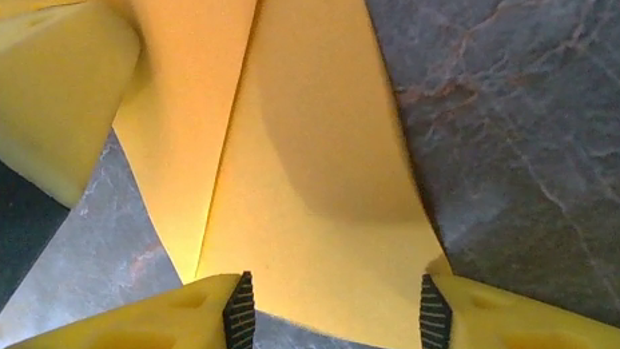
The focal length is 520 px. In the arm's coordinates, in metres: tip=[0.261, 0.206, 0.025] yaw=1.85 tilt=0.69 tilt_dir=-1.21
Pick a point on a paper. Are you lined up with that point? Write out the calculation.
Paper: at (316, 210)
Going straight down, the gripper lands at: (372, 267)
Gap right in the image ≈ -0.014 m
Gap up in the image ≈ 0.006 m
Image right, in the arm's axes = (cos(yaw), sin(yaw)) = (cos(1.85), sin(1.85)) = (-0.276, 0.961)
Image up, in the arm's axes = (-sin(yaw), cos(yaw)) = (-0.961, -0.276)
Move = gap right × image right + gap up × image up = -0.014 × (-0.276, 0.961) + 0.006 × (-0.961, -0.276) = (-0.002, -0.015) m
Target = tip + move = (0.261, 0.206) + (-0.002, -0.015) = (0.259, 0.191) m
Length of the move = √((-0.002)² + (-0.015)²) = 0.015 m
Lined up (within 0.02 m)? 0.015 < 0.02, so yes
